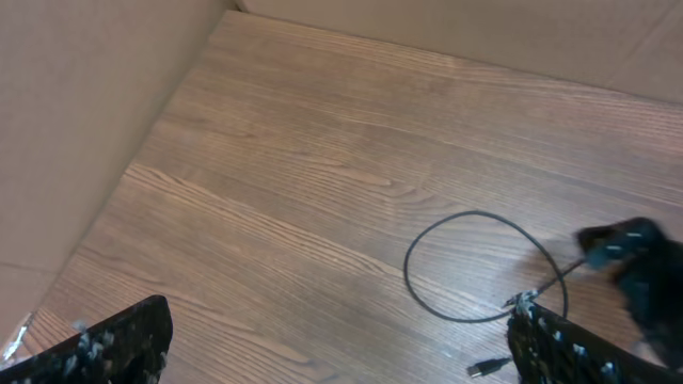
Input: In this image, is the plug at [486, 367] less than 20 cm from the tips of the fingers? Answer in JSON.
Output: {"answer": false}
